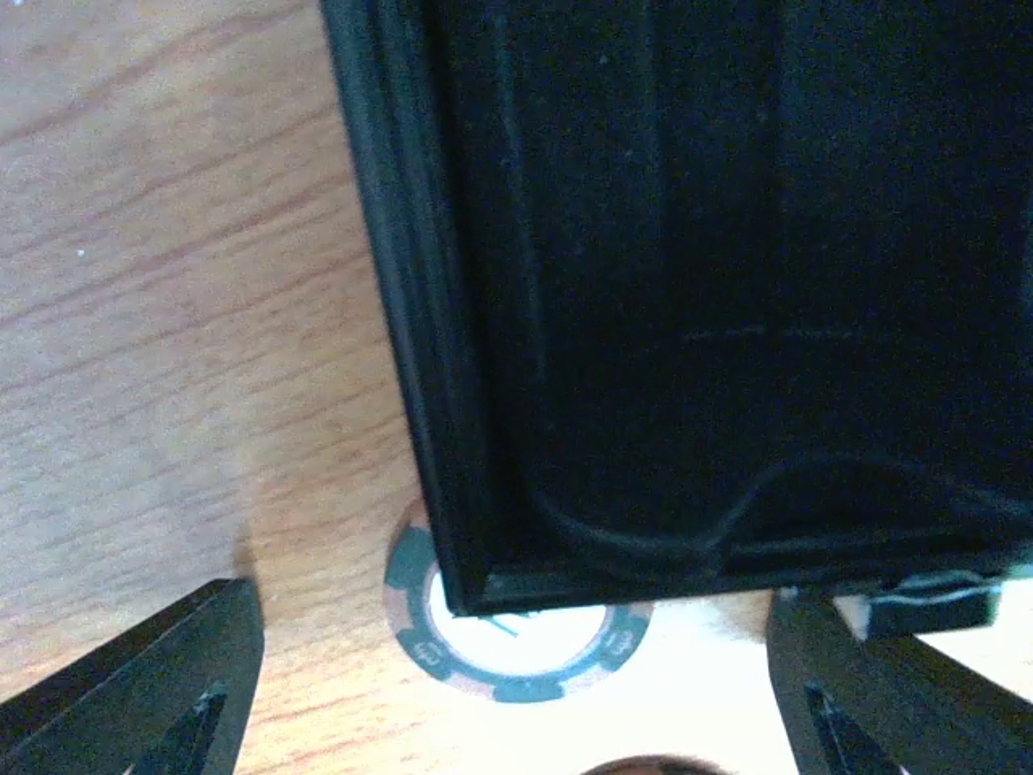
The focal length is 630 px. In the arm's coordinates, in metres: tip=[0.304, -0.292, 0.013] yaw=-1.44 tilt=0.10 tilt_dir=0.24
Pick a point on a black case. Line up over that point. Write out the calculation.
Black case: at (704, 254)
Where the gripper would land: (515, 612)
Gap right in the picture ≈ 0.021 m
Gap up in the picture ≈ 0.056 m
Picture right, in the arm's axes = (cos(yaw), sin(yaw)) = (cos(-1.44), sin(-1.44)) = (0.130, -0.991)
Picture up, in the arm's axes = (-sin(yaw), cos(yaw)) = (0.991, 0.130)
Move = gap right * picture right + gap up * picture up = 0.021 * (0.130, -0.991) + 0.056 * (0.991, 0.130) = (0.058, -0.014) m
Goal = tip + move = (0.304, -0.292) + (0.058, -0.014) = (0.362, -0.306) m
Distance to move = sqrt(0.058^2 + (-0.014)^2) = 0.060 m
Lined up before the move (within 0.02 m)? 0.060 >= 0.02, so no
